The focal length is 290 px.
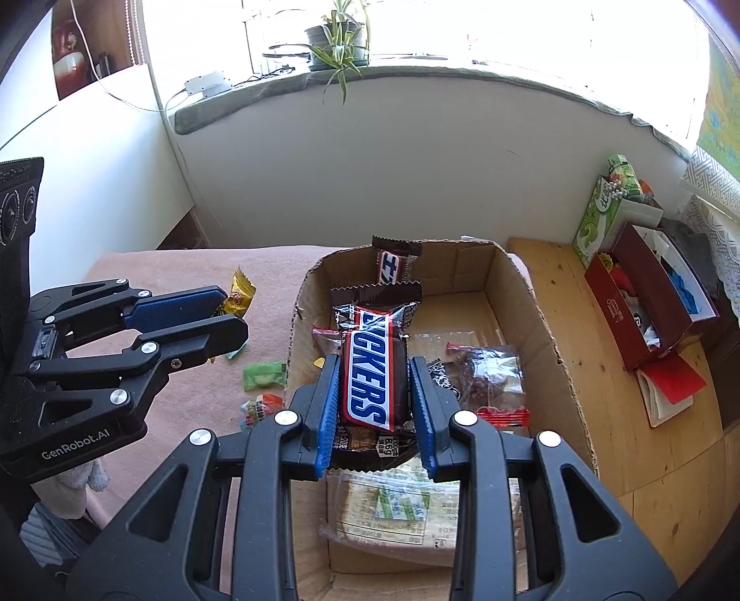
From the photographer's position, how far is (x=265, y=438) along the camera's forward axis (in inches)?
2.62

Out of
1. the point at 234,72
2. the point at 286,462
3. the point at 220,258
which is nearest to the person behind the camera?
the point at 286,462

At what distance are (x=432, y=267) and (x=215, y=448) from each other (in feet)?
0.745

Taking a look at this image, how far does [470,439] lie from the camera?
0.225 ft

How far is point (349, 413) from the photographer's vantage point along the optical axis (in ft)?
0.315

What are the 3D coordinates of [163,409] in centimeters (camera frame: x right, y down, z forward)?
(-20.7, 11.7, 20.9)

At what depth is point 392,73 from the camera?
459mm

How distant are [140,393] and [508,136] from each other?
2.324 feet

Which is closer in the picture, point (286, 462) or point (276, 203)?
point (286, 462)

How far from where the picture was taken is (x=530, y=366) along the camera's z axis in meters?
0.185

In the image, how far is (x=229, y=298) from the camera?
123 mm

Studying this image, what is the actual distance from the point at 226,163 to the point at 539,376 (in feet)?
2.661

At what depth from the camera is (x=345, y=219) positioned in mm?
752

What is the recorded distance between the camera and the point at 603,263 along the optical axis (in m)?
0.519

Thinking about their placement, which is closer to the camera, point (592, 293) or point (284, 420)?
point (284, 420)

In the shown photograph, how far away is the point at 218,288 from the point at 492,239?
0.747m

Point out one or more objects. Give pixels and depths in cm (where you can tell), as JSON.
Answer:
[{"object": "yellow candy packet", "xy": [242, 296], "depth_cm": 12.2}, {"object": "cardboard box", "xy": [551, 342], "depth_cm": 16.4}, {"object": "red box", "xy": [648, 305]}, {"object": "flat pale packet", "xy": [393, 509], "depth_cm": 12.7}]

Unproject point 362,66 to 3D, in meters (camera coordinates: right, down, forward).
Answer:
(-0.019, -0.475, 0.462)
